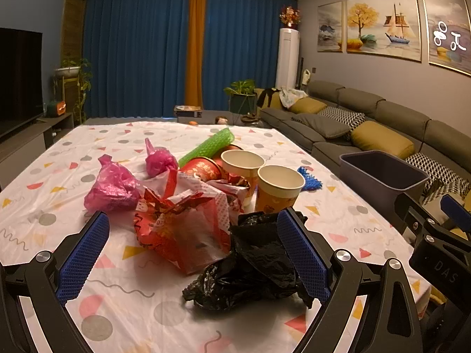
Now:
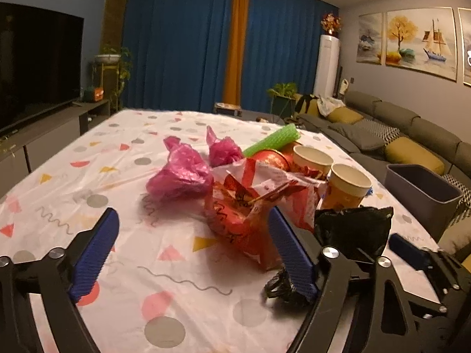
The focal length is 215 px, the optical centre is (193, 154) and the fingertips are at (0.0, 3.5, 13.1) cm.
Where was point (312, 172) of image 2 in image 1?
[233, 178]
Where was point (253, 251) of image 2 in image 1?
[172, 258]
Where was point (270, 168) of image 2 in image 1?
[188, 179]
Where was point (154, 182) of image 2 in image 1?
[89, 199]
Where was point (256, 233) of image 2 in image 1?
[172, 242]
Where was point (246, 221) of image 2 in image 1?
[152, 233]
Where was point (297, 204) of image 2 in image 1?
[207, 214]
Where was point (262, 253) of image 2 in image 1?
[180, 259]
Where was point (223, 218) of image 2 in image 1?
[138, 230]
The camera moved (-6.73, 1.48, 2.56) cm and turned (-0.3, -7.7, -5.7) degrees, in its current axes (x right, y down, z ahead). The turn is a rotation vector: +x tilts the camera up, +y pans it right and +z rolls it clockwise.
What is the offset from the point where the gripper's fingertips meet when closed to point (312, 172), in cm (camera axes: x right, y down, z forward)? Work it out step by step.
Match in image 1: (233, 178)
Lens distortion: too large to triangulate
Depth by eye: about 24.9 cm
Right of the camera: about 15.5 cm
Down from the camera: about 2.4 cm
Offset = (right, down, depth) - fingertips = (15.5, 2.4, 24.9) - (0.0, 3.5, 13.1) = (15.5, -1.1, 11.8) cm
Between the fingers? no
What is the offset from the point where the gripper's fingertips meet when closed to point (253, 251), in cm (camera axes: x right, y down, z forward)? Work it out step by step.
Match in image 1: (172, 258)
Lens distortion: too large to triangulate
Depth by eye: about 19.9 cm
Right of the camera: about 6.2 cm
Down from the camera: about 10.0 cm
Offset = (right, down, depth) - fingertips = (6.2, 10.0, 19.9) - (0.0, 3.5, 13.1) = (6.2, 6.5, 6.8) cm
Between the fingers? no
